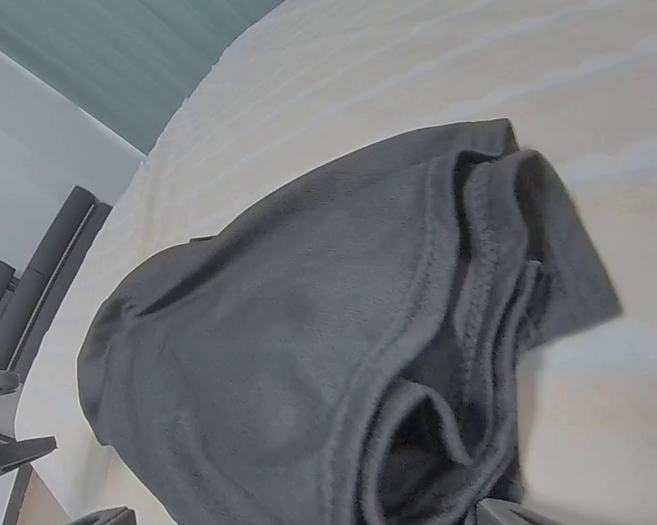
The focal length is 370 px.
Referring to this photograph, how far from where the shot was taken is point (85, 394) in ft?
0.763

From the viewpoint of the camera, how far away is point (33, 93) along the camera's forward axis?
5.898 ft

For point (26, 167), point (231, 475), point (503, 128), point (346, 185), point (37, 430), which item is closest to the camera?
point (231, 475)

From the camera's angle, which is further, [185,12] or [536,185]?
[185,12]

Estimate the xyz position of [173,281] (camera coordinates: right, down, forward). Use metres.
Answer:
(-0.100, 0.010, 0.228)

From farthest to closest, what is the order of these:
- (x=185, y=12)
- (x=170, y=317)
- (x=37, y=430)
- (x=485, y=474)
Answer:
1. (x=185, y=12)
2. (x=37, y=430)
3. (x=170, y=317)
4. (x=485, y=474)

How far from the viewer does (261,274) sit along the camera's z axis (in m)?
0.182

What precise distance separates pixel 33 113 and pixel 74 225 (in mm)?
755

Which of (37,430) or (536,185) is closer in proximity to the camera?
(536,185)

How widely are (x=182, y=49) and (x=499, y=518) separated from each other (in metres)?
2.127

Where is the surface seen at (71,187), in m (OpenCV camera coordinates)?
(-1.562, -0.514, 1.980)

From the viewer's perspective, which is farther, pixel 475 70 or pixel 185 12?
pixel 185 12

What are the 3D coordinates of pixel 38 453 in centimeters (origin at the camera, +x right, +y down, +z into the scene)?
(-24.2, 15.2, 22.7)

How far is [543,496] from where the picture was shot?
0.085 meters

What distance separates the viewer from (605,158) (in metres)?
0.136

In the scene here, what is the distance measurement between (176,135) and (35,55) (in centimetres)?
186.4

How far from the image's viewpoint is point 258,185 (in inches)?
13.11

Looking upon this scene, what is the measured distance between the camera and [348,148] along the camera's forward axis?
26.7 cm

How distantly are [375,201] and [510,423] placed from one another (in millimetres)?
99

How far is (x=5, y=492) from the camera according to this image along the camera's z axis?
59.80 inches

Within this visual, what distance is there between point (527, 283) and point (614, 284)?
1.36 inches

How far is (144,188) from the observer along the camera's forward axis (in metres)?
0.706
